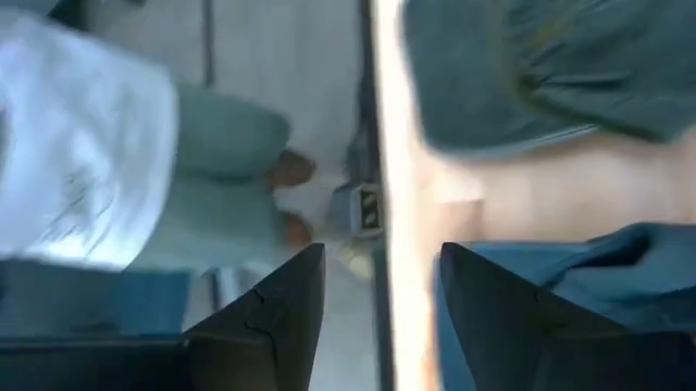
To center on the grey fabric at (480, 125), the arm must translate right.
To be level with the grey fabric at (480, 125), the gripper must still advance 17.9 centimeters.
In image space, the end effector points at the grey fabric at (480, 125) after moving up.
